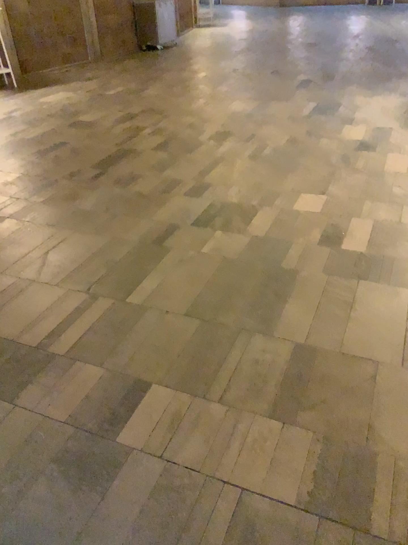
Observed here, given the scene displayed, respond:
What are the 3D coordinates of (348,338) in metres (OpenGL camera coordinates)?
(0.67, -0.33, -2.09)

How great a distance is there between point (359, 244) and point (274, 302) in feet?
2.60

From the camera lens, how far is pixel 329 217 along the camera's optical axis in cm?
311

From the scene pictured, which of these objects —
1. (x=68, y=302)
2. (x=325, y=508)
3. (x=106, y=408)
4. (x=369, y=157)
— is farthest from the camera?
(x=369, y=157)

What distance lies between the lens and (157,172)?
13.1 feet

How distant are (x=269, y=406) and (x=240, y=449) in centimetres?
23

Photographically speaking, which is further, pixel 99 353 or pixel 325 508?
pixel 99 353

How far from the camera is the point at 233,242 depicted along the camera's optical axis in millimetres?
2887

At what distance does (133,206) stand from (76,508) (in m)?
2.32

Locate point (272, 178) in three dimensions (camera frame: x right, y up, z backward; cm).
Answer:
(57, 72, -374)

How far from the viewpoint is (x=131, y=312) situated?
2.34 metres

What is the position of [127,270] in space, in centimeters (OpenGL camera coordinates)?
(-45, -2, -269)

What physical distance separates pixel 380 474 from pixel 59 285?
188cm

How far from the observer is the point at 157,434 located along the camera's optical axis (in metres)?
1.70

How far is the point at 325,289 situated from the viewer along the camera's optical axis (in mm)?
2406

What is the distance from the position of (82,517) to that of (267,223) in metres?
2.14

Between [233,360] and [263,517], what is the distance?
28.1 inches

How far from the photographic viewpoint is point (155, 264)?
8.93 feet

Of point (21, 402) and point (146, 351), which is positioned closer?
point (21, 402)

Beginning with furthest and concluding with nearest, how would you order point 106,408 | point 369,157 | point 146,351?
1. point 369,157
2. point 146,351
3. point 106,408

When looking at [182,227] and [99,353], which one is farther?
[182,227]

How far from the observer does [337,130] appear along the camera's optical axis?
461 cm

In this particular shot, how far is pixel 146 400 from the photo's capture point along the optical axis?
6.06ft
